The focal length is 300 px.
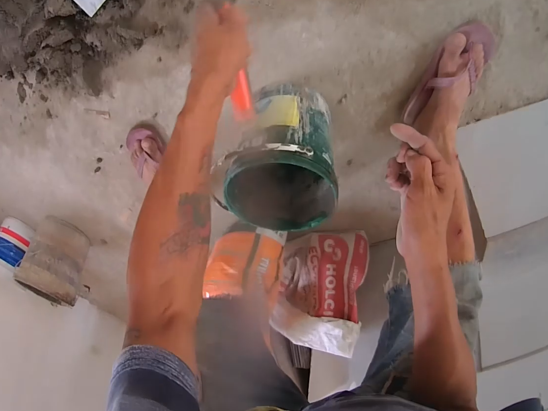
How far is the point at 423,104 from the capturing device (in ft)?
1.58

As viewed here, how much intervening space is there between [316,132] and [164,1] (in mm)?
328

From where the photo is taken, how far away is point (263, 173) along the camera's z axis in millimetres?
556

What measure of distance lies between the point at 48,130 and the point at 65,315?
206.1 cm

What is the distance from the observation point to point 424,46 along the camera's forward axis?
16.54 inches

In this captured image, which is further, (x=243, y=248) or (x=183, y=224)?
(x=243, y=248)

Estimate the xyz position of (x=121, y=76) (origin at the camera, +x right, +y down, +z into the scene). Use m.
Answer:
(-0.301, -0.252, 0.505)

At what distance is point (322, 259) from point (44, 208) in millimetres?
1184

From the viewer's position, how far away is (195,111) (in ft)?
0.89

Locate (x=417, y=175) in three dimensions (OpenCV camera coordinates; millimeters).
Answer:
(136, -25, 261)

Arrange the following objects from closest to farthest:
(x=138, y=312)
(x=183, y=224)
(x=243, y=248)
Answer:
(x=138, y=312), (x=183, y=224), (x=243, y=248)

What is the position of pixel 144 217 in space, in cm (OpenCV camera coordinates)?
(-11.5, 1.2, 25.3)

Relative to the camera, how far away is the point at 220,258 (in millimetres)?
809

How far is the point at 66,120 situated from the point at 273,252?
24.87 inches

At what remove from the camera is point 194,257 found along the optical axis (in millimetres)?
268

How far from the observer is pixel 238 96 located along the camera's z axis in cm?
34.1

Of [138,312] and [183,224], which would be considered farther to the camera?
[183,224]

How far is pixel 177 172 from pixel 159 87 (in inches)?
14.25

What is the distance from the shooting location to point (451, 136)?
0.45 m

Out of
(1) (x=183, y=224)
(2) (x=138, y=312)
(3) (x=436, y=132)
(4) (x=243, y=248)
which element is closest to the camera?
(2) (x=138, y=312)

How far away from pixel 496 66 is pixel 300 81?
394 mm

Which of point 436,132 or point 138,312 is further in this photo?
point 436,132

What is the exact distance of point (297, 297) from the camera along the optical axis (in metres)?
0.79
